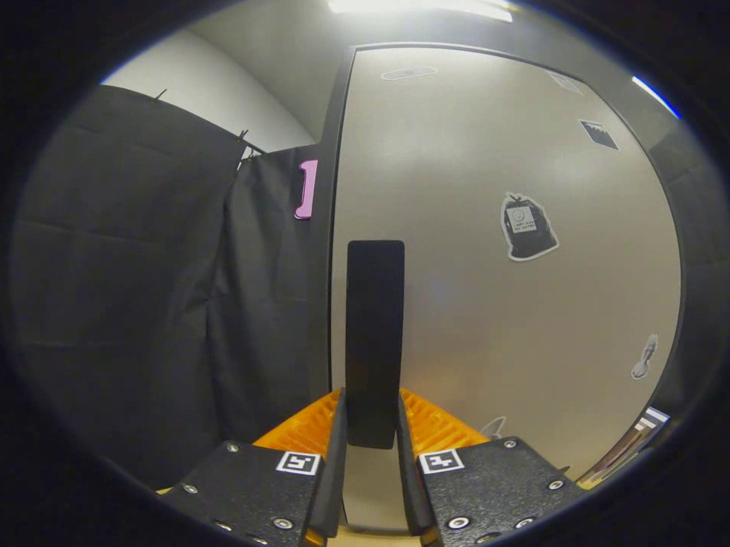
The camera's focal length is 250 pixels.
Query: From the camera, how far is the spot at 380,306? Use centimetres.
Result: 12.0 centimetres.
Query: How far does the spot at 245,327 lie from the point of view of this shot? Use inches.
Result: About 31.5 inches.
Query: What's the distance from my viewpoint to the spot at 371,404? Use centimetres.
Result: Approximately 11.6 centimetres.
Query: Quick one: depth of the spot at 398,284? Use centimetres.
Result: Maybe 11.9 centimetres.
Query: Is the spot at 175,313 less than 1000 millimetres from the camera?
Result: yes
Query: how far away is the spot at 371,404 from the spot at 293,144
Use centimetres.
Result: Close to 255.3 centimetres.
